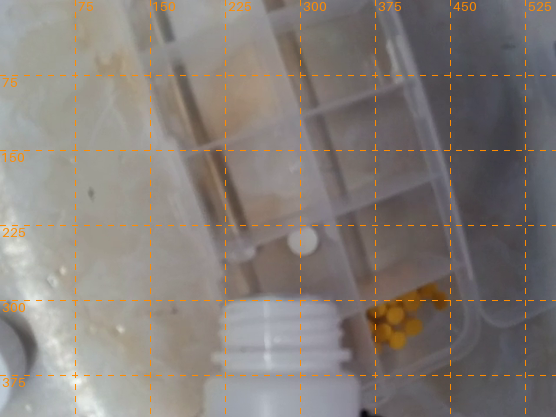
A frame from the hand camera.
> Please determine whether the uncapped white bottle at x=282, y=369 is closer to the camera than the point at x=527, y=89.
Yep
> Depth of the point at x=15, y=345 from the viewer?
About 4.2 inches
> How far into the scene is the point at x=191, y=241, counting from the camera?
About 4.7 inches
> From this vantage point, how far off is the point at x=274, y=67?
About 4.7 inches
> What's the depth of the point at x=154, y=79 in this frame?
About 4.5 inches
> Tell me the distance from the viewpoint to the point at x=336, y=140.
About 4.9 inches
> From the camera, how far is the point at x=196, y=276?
About 4.8 inches
